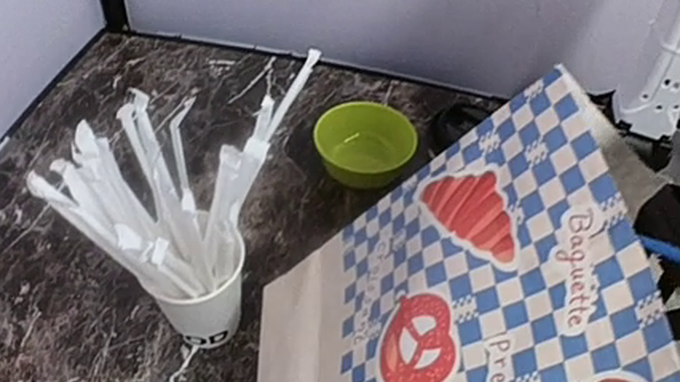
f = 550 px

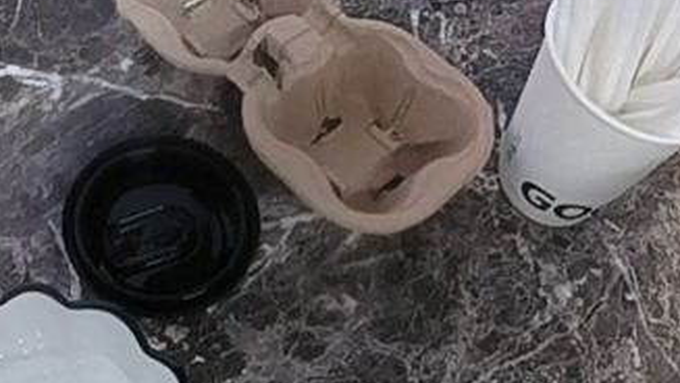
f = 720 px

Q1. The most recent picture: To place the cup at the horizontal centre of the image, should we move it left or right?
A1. left

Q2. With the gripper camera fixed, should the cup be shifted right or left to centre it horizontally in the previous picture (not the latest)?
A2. right

